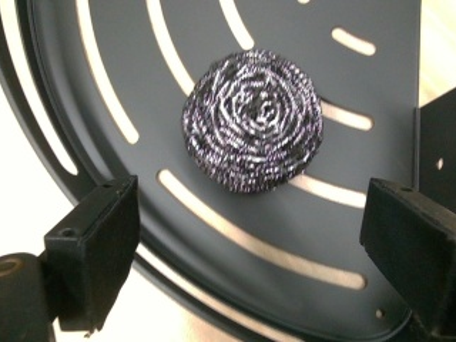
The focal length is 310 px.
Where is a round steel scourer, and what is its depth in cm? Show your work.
Pixel: (252, 124)
Opposite edges: (208, 175), (298, 69)
Size in the image = sqrt((298 - 208)**2 + (175 - 69)**2) = 139 px
Real size ~ 5.9 cm
Distance from the camera = focal length * real size / size in the image = 310 * 5.9 / 139 = 13.2 cm
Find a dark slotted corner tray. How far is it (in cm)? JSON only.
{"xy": [292, 223], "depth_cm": 15.9}
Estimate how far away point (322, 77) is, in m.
0.166
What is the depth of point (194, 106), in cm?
13.2
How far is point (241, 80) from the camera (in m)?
0.128
